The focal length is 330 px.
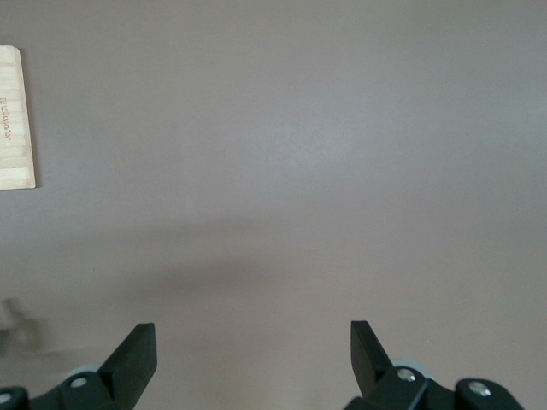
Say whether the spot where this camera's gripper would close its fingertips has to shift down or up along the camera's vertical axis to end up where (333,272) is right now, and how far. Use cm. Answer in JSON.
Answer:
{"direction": "down", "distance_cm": 6.2}

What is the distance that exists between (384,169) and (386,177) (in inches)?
0.58

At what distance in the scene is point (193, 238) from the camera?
1.959 feet

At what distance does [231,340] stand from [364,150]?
42.7 centimetres

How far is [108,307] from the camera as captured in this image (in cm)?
60.4

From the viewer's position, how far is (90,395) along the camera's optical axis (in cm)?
9.7

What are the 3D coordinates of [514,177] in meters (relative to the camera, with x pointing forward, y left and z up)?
(0.604, -0.441, 0.054)

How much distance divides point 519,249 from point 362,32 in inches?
19.47

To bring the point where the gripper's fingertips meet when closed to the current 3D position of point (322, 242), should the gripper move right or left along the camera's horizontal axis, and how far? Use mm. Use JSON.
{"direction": "right", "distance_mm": 96}

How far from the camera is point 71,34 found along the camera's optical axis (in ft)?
1.83

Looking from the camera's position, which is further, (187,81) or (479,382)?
(187,81)

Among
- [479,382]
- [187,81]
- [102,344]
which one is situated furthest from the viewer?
[102,344]

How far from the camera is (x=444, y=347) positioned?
63.0cm

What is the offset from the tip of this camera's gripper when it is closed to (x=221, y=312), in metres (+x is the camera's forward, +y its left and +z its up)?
(0.447, 0.089, -0.136)

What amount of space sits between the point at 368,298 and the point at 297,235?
0.592 ft

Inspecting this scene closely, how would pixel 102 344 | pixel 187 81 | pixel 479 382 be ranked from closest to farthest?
pixel 479 382, pixel 187 81, pixel 102 344

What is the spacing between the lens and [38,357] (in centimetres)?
60.8

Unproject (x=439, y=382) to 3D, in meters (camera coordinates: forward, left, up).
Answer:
(0.636, -0.319, -0.342)

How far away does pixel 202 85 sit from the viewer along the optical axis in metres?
0.57

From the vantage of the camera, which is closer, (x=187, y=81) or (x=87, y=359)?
(x=187, y=81)

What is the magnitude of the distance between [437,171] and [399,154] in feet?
0.25

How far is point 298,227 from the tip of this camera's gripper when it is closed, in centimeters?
44.1

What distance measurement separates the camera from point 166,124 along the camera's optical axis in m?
0.58

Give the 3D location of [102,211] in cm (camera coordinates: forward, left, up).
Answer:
(58.8, 30.9, -0.9)

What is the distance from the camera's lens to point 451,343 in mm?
630

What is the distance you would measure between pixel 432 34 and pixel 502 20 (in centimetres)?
12.6

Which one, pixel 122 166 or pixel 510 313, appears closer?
pixel 122 166
